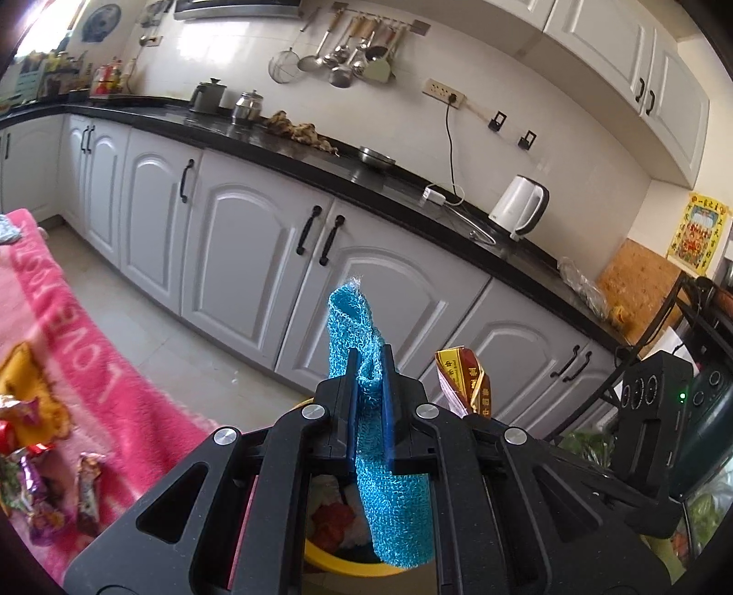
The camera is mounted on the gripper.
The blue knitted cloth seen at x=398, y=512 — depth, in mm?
101
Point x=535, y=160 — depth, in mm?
908
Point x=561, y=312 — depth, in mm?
579
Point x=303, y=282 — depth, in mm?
691
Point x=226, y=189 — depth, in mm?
616
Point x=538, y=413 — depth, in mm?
750
